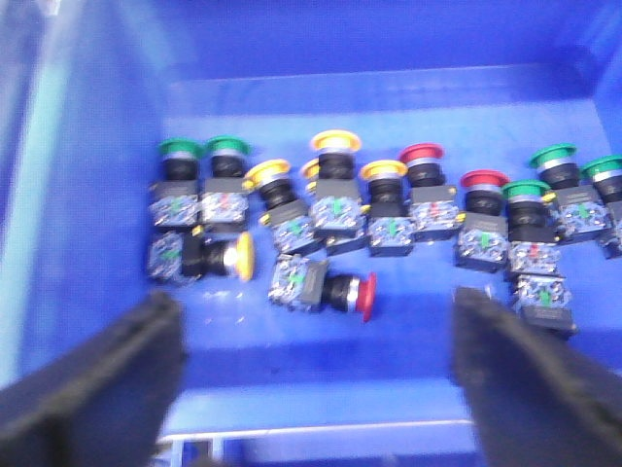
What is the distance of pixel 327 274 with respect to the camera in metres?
0.378

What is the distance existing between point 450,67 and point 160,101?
10.76 inches

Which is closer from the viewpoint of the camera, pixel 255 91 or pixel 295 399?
pixel 295 399

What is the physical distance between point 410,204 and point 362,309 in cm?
9.5

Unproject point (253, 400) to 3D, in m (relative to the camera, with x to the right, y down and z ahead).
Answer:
(-0.024, 0.077, 0.197)

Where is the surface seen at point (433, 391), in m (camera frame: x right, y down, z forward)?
(0.051, 0.074, 0.199)

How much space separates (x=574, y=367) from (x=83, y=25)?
30.9 cm

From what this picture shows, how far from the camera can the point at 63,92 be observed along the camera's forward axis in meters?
0.261

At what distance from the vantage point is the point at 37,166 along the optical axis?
0.792 feet

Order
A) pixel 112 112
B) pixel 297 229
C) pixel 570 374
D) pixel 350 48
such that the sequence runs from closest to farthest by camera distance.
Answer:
pixel 570 374 → pixel 112 112 → pixel 297 229 → pixel 350 48

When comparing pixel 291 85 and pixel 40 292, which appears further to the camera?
pixel 291 85

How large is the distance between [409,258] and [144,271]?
0.680ft

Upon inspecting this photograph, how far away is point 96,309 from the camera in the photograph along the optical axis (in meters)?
0.281

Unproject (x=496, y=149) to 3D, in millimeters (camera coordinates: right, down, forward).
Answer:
(165, -56, 428)

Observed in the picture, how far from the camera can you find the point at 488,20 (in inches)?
16.11

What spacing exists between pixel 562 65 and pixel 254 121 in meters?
0.300

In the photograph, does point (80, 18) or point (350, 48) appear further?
point (350, 48)

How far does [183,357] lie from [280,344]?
0.860 ft

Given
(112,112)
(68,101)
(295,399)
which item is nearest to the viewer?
(295,399)

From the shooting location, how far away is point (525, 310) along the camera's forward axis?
33.7 centimetres

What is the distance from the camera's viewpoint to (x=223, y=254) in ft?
1.174

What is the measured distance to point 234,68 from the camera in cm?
44.5

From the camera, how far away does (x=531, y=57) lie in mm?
454
